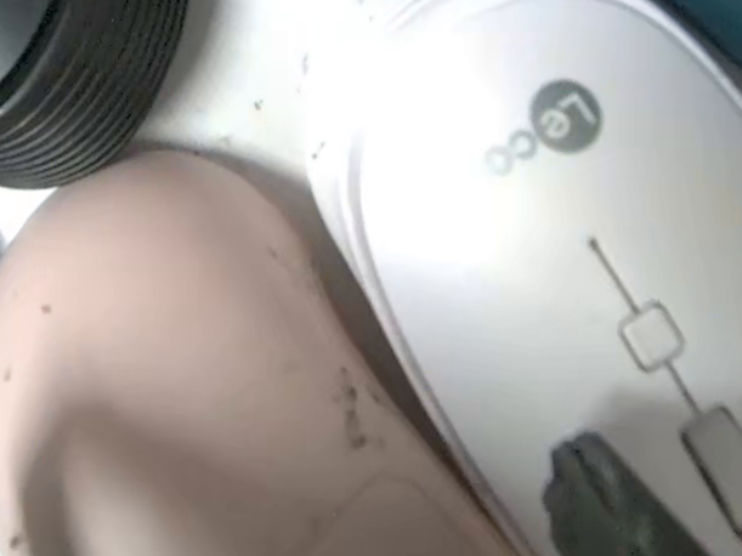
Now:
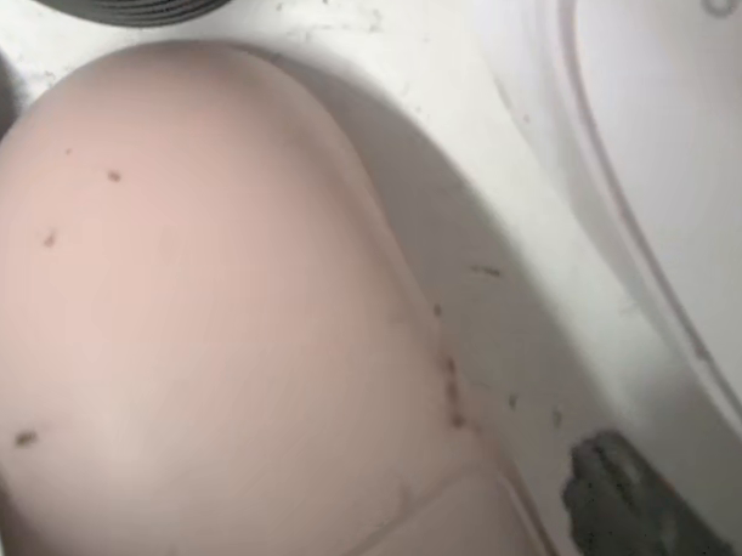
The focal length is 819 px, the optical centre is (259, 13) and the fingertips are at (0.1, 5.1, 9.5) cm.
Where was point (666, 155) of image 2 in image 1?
[437, 310]
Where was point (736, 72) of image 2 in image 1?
[486, 239]
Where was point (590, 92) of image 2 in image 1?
[374, 253]
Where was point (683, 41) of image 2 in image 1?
[440, 214]
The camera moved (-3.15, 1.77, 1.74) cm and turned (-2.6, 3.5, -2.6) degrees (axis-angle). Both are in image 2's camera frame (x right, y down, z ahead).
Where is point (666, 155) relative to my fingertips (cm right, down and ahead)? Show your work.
Same point in image 1: (437, 310)
Lens distortion: small
Corrected for the turn = (437, 310) rotated by (2.6, -3.5, 2.6) degrees = (371, 272)
Disparity in x = 371 − 666 = -295 px
Pixels from centre = 371 − 259 = 112 px
Depth = (focal length × move right − pixels from centre × move ahead) / disparity = (819 × (-3.15) − 112 × 1.74) / (-295) = (-2579.85 − 194.88) / (-295) = -2774.73 / (-295) = 9.4 cm
Right of the camera = (x − centre x) × depth / focal length = (666 − 259) × 9.4 / 819 = 4.7 cm
Down from the camera = (y − centre y) × depth / focal length = (155 − 13) × 9.4 / 819 = 1.6 cm
Offset = (right, down, depth) − fingertips = (4.7, 1.6, 9.4) − (0.1, 5.1, 9.5) = (4.6, -3.5, -0.1) cm
Between the fingers? no
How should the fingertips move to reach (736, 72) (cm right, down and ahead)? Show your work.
Same point in image 1: (486, 239)
Lens distortion: small
Corrected for the turn = (486, 239) rotated by (2.6, -3.5, 2.6) degrees = (421, 205)
Disparity in x = 421 − 736 = -315 px
Pixels from centre = 421 − 259 = 162 px
Depth = (focal length × move right − pixels from centre × move ahead) / disparity = (819 × (-3.15) − 162 × 1.74) / (-315) = (-2579.85 − 281.88) / (-315) = -2861.73 / (-315) = 9.1 cm
Right of the camera = (x − centre x) × depth / focal length = (736 − 259) × 9.1 / 819 = 5.3 cm
Down from the camera = (y − centre y) × depth / focal length = (72 − 13) × 9.1 / 819 = 0.7 cm
Offset = (right, down, depth) − fingertips = (5.3, 0.7, 9.1) − (0.1, 5.1, 9.5) = (5.2, -4.4, -0.4) cm
Between the fingers? no
